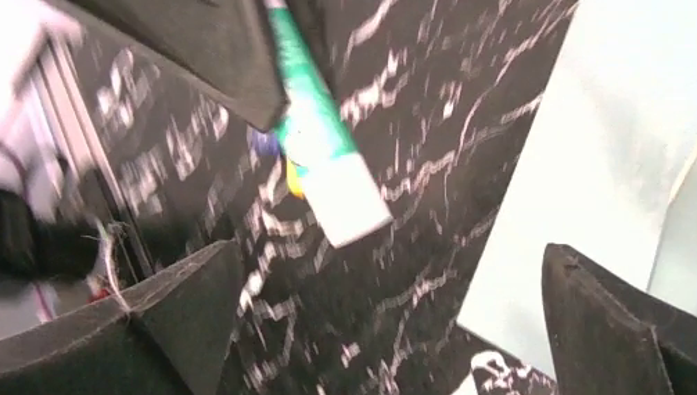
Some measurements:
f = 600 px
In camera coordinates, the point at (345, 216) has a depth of 168 mm.
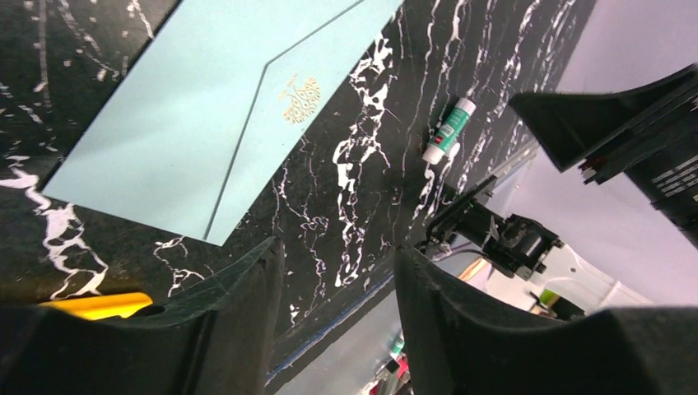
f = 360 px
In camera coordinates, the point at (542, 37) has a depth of 464 mm.
